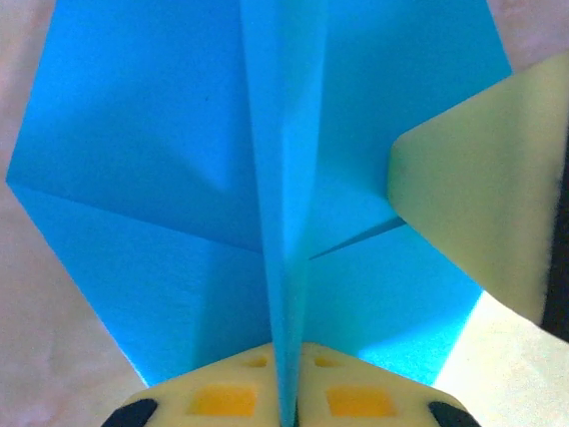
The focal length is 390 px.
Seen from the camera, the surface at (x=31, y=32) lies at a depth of 70 millimetres.
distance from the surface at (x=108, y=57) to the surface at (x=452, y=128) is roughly 63 millimetres
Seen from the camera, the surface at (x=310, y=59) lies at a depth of 82 millimetres.
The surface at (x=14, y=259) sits 75 millimetres from the camera.
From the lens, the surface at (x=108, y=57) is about 73 millimetres away.
